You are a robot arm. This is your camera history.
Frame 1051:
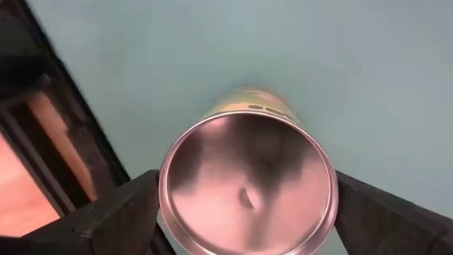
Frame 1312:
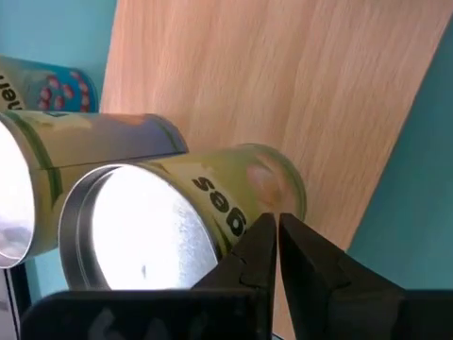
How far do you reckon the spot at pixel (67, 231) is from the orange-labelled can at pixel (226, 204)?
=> 6.5 centimeters
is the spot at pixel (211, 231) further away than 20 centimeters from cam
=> nope
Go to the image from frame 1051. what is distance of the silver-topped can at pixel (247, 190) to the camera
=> 10.5 centimeters
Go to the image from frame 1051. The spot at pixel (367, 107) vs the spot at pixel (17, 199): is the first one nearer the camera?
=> yep
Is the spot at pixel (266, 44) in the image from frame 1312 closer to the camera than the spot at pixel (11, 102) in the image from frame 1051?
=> yep
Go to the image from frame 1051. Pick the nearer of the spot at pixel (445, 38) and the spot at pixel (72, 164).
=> the spot at pixel (445, 38)
